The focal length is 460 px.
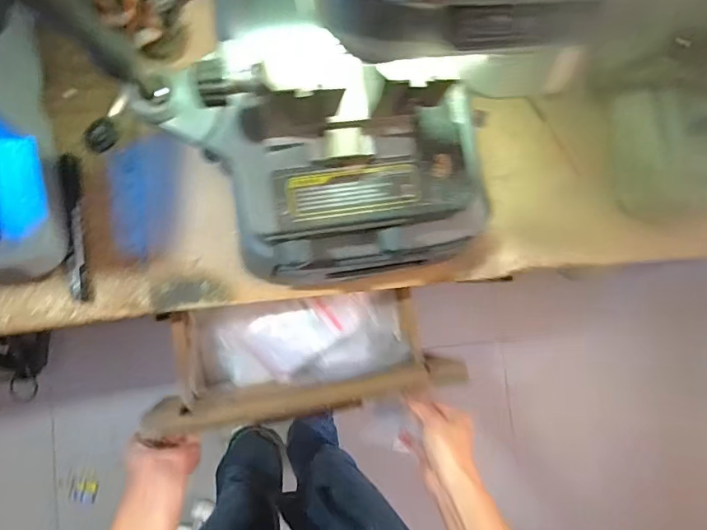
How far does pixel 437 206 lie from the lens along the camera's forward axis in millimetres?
378

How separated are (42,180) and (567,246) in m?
0.55

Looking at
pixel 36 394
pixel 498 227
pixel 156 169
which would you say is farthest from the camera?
pixel 36 394

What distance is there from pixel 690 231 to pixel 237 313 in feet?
1.73

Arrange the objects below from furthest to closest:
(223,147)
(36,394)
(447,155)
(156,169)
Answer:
(36,394) → (156,169) → (447,155) → (223,147)

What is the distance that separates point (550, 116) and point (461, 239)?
23.8 cm

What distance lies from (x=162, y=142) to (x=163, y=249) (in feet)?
0.36

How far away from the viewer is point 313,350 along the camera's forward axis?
54.7cm

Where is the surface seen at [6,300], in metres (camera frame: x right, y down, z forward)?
(-0.328, 0.034, 0.411)

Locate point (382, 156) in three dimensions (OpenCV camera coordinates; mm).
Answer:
(22, -84, 360)

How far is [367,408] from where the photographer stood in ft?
4.17

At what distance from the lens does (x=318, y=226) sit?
0.35 metres

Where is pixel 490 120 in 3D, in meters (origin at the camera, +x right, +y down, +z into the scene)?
(0.155, -0.165, 0.539)

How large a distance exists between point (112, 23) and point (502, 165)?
1.394 ft

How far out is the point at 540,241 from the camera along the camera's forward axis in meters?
0.54

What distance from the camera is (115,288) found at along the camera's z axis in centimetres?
43.0

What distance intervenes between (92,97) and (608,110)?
1.810 ft

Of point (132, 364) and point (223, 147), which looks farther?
point (132, 364)

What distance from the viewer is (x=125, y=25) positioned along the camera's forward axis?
0.42 metres

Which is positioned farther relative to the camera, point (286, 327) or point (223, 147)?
point (286, 327)

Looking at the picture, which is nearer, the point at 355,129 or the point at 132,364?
the point at 355,129

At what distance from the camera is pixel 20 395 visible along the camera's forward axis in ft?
3.21

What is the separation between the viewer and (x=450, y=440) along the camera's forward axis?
0.44 metres
